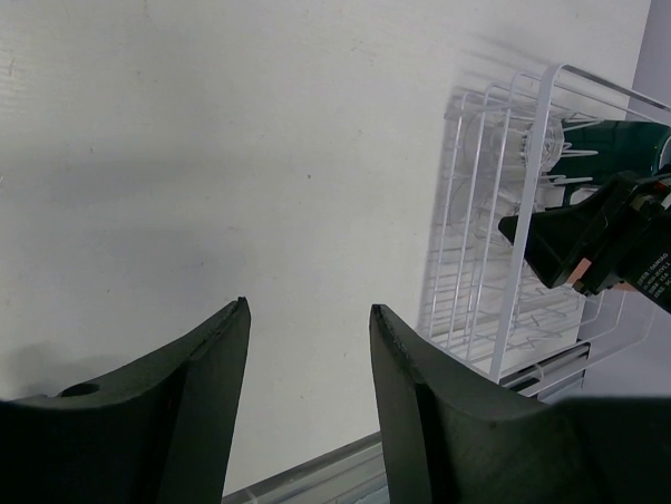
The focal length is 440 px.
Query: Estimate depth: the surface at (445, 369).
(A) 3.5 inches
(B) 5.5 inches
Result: A
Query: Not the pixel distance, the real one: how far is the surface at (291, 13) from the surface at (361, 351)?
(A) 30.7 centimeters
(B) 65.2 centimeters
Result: A
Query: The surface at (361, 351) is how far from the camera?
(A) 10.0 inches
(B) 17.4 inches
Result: B
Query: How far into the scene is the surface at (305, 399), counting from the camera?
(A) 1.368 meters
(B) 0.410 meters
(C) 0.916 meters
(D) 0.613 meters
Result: B
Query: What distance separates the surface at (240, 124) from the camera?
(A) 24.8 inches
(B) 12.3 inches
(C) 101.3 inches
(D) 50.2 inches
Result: B
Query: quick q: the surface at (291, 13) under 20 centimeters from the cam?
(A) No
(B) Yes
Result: A
